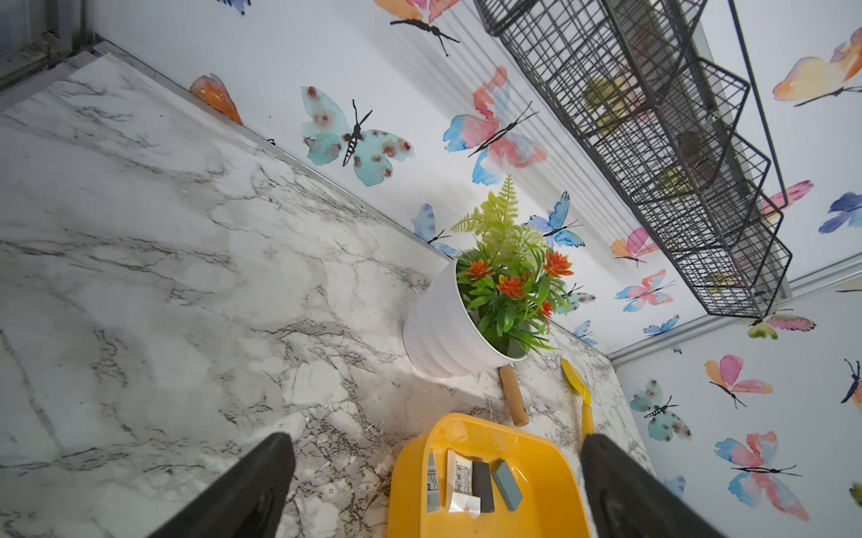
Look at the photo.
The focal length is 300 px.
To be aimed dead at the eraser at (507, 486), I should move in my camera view down.
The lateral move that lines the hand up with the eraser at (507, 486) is 3 inches to the right.
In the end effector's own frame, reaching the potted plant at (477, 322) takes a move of 2 inches to the right, 4 inches down and 8 inches forward.
